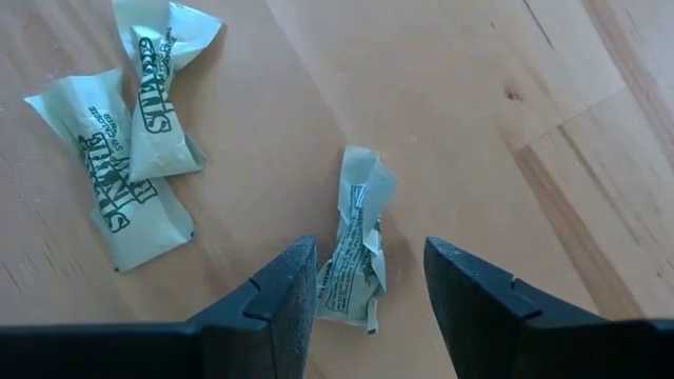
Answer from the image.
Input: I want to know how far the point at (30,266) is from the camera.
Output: 0.114 m
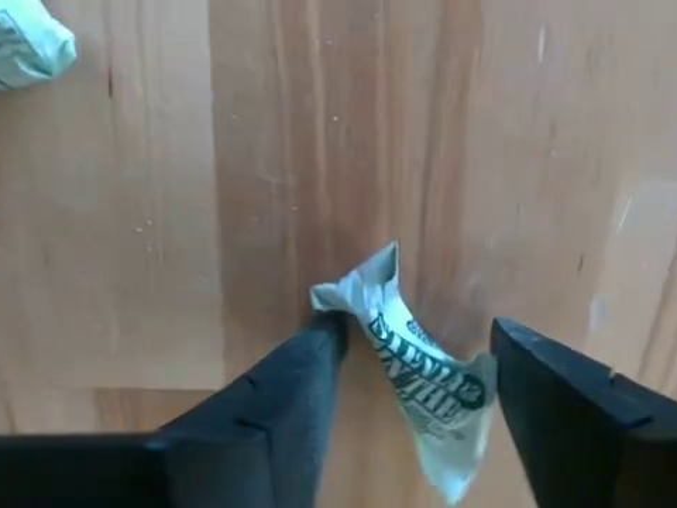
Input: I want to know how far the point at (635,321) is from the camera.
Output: 0.097 m
